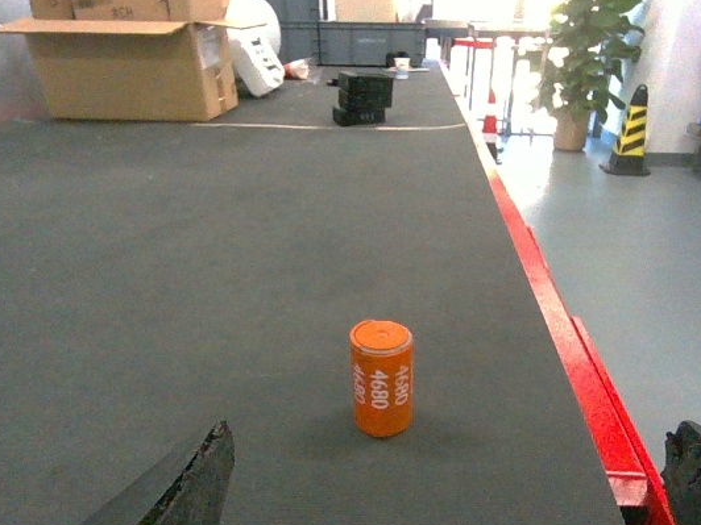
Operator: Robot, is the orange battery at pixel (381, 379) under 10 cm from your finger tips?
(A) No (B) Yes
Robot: (A)
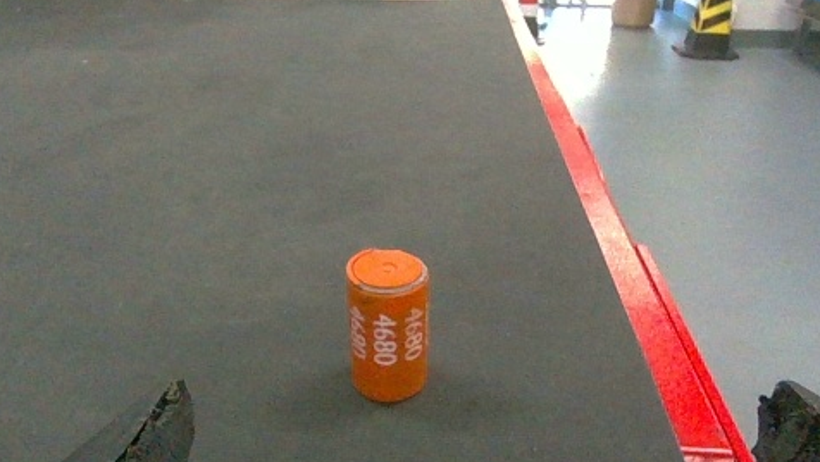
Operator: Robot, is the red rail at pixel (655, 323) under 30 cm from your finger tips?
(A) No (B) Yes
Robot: (A)
